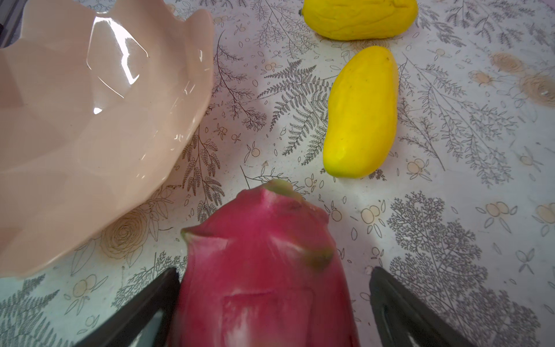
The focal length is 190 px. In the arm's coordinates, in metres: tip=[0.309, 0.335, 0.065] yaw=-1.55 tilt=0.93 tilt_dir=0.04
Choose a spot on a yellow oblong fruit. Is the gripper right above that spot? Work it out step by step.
Yellow oblong fruit: at (359, 140)
Where the gripper would land: (274, 276)
Error right in the image ≈ 0.060 m
Error up in the image ≈ 0.078 m
Image right, in the arm's axes = (cos(yaw), sin(yaw)) = (cos(-1.55), sin(-1.55)) = (0.021, -1.000)
Image up, in the arm's axes = (-sin(yaw), cos(yaw)) = (1.000, 0.021)
Move = error right * image right + error up * image up = 0.060 * (0.021, -1.000) + 0.078 * (1.000, 0.021) = (0.079, -0.058) m
New position = tip + move = (0.309, 0.335) + (0.079, -0.058) = (0.388, 0.277) m
Distance to move = sqrt(0.079^2 + (-0.058)^2) = 0.098 m
Lined up (within 0.02 m)? 0.098 >= 0.02, so no
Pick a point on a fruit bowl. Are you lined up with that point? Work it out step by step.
Fruit bowl: at (107, 78)
Where the gripper would land: (274, 276)
Error right in the image ≈ -0.172 m
Error up in the image ≈ 0.173 m
Image right, in the arm's axes = (cos(yaw), sin(yaw)) = (cos(-1.55), sin(-1.55)) = (0.021, -1.000)
Image up, in the arm's axes = (-sin(yaw), cos(yaw)) = (1.000, 0.021)
Move = error right * image right + error up * image up = -0.172 * (0.021, -1.000) + 0.173 * (1.000, 0.021) = (0.169, 0.176) m
New position = tip + move = (0.309, 0.335) + (0.169, 0.176) = (0.478, 0.511) m
Distance to move = sqrt(0.169^2 + 0.176^2) = 0.244 m
Lined up (within 0.02 m)? 0.244 >= 0.02, so no
